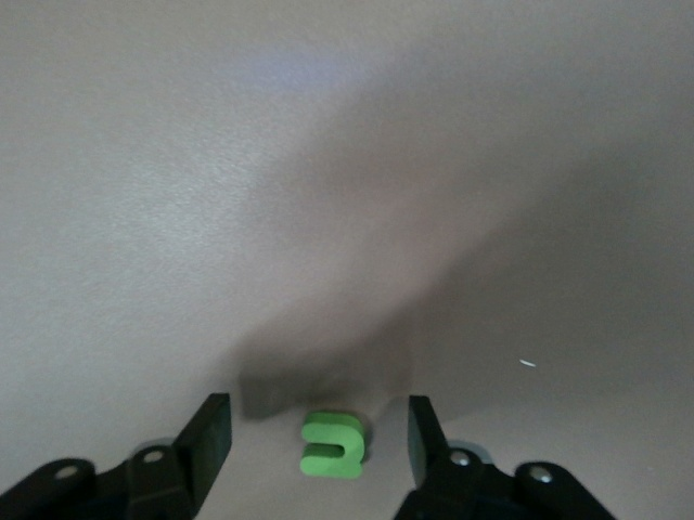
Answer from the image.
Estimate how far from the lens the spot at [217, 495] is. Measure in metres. roughly 0.176 m
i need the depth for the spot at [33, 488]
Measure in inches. roughly 3.9 in
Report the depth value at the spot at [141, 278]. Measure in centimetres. roughly 15.8 cm
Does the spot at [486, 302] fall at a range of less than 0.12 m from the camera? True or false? false
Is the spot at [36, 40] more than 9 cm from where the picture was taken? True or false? true
